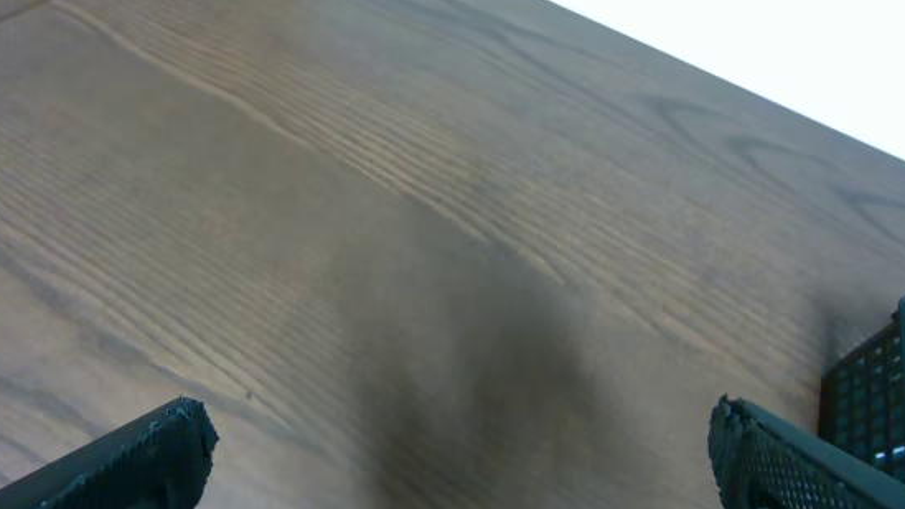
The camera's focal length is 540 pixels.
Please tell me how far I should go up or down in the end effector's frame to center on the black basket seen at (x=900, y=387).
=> Move the gripper 13.4 cm down.
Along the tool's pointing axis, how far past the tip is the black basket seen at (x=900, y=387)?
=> Approx. 16.3 cm.
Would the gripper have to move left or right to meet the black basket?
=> Right, as far as I can tell.
